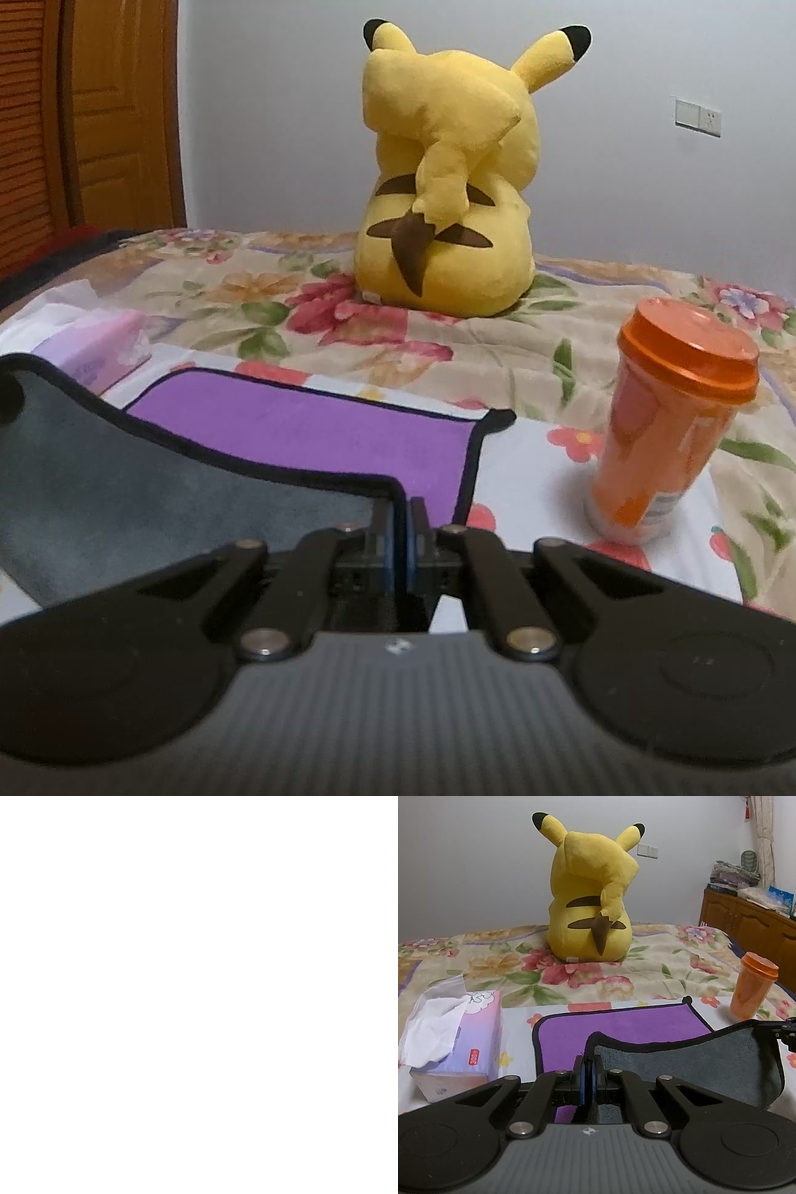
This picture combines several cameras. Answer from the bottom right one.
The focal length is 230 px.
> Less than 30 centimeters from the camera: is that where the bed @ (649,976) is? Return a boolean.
false
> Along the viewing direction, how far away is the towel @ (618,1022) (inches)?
Approximately 14.2 inches.
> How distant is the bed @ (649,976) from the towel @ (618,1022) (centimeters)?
24.6 centimeters
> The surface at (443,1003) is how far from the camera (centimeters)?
Depth: 24.0 centimeters.
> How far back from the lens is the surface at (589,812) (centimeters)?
The depth is 117.9 centimeters.
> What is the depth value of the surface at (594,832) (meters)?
1.269 meters or so.
